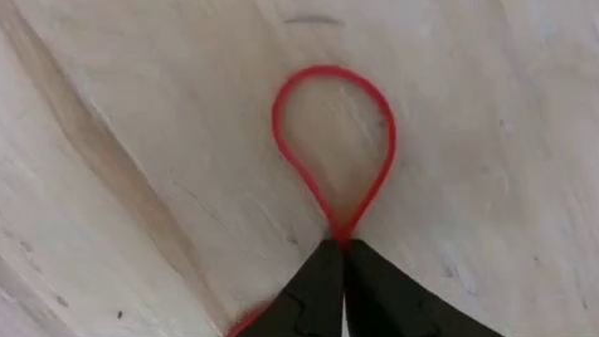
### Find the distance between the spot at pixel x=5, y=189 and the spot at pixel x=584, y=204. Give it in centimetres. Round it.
It's about 15 cm.

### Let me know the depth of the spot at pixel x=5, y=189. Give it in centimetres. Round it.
10 cm, roughly.

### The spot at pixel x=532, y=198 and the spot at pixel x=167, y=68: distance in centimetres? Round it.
I'd say 10 cm.

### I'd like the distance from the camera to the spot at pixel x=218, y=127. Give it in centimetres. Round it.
It's 10 cm away.

